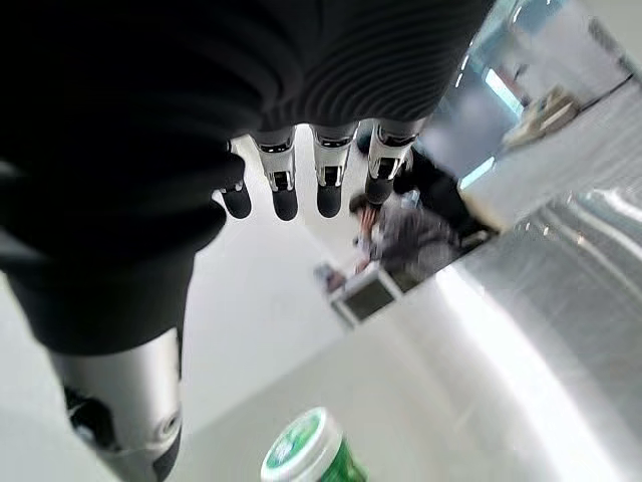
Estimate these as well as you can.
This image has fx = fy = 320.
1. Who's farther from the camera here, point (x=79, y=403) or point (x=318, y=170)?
Point (x=318, y=170)
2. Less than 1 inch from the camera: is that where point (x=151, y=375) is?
No
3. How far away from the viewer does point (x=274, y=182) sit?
6.8 inches
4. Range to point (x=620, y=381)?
10.0 inches
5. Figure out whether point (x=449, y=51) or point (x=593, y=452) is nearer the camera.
Point (x=449, y=51)
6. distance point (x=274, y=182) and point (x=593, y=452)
12.1 inches
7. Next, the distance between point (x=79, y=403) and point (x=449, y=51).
4.2 inches
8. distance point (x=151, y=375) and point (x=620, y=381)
13.8 inches
